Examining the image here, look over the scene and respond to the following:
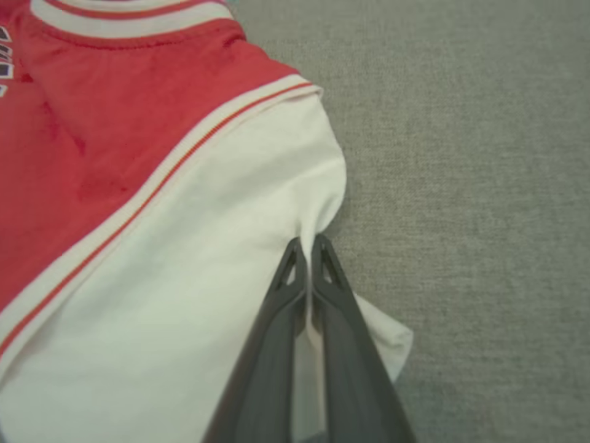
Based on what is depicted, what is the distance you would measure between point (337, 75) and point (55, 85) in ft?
0.427

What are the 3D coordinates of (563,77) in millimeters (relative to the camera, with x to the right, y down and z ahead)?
(119, -64, 128)

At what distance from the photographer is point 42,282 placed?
0.339 ft

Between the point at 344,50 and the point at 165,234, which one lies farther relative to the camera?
the point at 344,50

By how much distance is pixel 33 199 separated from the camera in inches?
4.71

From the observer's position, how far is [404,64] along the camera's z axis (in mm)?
140

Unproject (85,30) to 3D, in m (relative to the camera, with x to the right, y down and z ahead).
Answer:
(-0.100, -0.091, 0.140)

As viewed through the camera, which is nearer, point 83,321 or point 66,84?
point 83,321

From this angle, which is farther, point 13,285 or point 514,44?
point 514,44

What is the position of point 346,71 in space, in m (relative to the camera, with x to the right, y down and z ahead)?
(0.025, -0.072, 0.143)

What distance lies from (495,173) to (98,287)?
147mm

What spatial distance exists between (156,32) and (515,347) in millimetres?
191

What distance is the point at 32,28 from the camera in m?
0.147

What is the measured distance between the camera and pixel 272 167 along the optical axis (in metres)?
0.113

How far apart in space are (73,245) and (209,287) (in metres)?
0.054

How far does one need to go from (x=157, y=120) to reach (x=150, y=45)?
0.045 m

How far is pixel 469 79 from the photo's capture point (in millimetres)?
132

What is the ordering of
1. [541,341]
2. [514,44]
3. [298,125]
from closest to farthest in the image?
1. [541,341]
2. [298,125]
3. [514,44]

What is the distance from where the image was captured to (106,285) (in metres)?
0.101

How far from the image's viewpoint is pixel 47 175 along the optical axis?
0.411 feet

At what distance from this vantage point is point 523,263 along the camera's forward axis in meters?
0.097

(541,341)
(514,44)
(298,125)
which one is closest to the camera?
(541,341)

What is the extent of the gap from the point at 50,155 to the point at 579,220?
209mm
